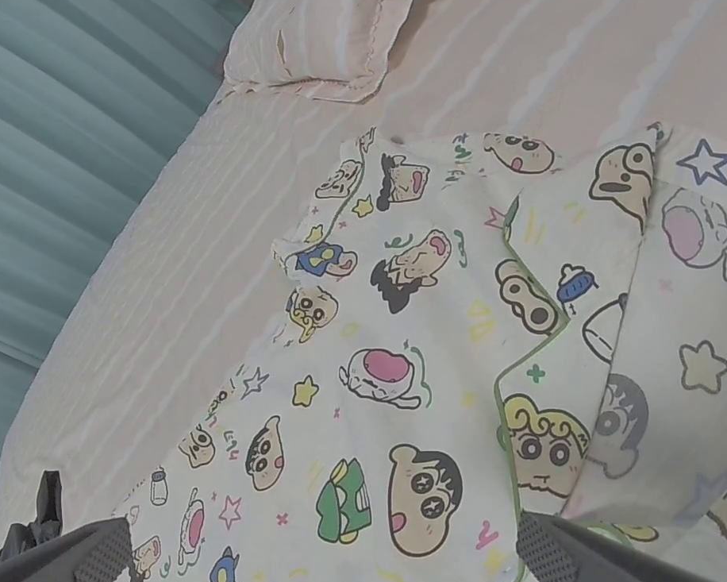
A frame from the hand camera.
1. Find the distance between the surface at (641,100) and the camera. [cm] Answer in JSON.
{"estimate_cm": 22.0}
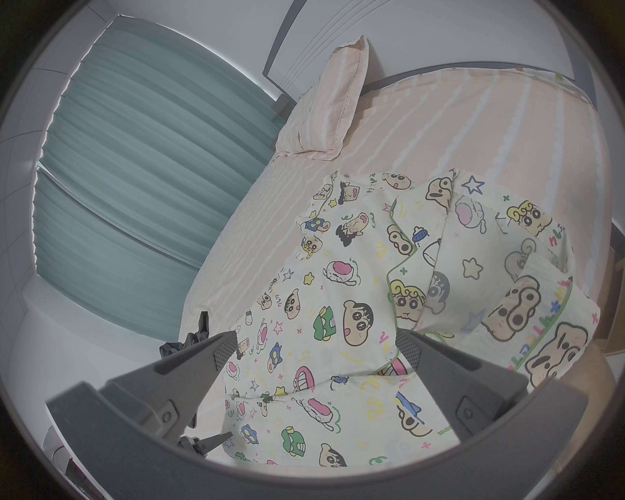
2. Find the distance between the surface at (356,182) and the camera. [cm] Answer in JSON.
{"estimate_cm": 27.7}
